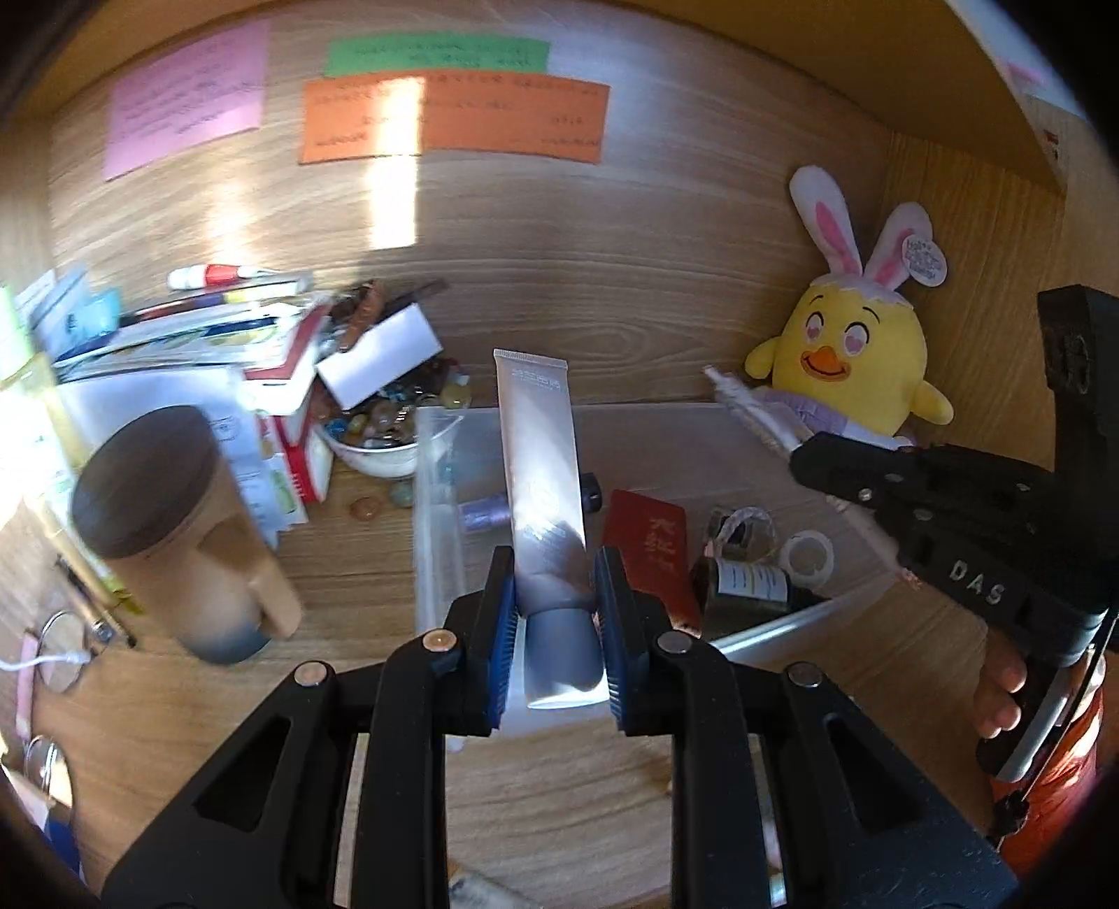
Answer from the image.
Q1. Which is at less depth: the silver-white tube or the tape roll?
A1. The silver-white tube.

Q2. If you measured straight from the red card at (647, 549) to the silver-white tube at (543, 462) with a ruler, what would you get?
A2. Approx. 6 inches.

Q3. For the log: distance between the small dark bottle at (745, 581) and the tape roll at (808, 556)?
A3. Approx. 3 inches.

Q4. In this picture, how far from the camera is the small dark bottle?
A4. Approx. 8 inches.

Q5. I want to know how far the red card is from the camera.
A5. Approx. 10 inches.

